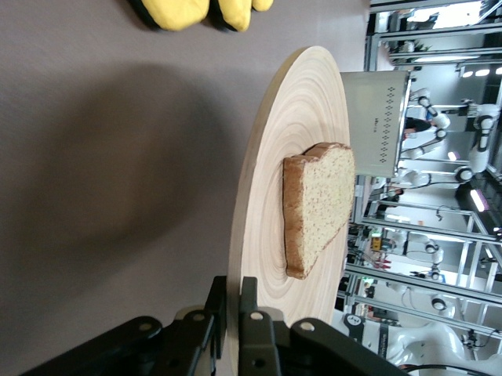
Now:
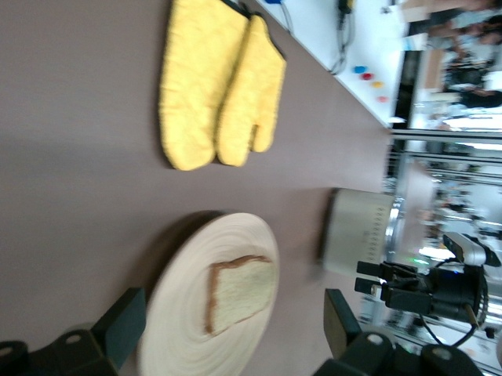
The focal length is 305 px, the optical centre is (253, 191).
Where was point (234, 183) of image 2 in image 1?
[237, 64]
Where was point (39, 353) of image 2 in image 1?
on the gripper
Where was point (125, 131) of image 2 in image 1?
out of view
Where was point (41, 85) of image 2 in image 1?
out of view
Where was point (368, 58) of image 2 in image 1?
out of view
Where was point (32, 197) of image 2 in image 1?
out of view
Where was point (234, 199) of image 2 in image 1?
[241, 89]
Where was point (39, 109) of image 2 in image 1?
out of view
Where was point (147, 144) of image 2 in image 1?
out of view
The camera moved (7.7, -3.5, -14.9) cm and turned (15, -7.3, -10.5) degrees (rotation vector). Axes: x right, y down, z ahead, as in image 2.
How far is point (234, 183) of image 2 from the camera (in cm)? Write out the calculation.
Same point in image 1: (237, 64)
Lens distortion: small
With the camera's turn undone = (237, 64) rotated by (-15, 7.3, 10.5) degrees = (291, 152)
Disparity in x = 291 - 234 = 57 px
Pixels from centre = 291 - 253 = 38 px
Depth = (focal length * move right - pixels from centre * move ahead) / disparity = (305 * 7.7 - 38 * (-14.9)) / 57 = (2348.5 - (-566.2)) / 57 = 2914.7 / 57 = 51.1 cm
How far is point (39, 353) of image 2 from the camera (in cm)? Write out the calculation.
Same point in image 1: it moves with the camera, so can't triangulate
Depth by eye: about 10.4 cm
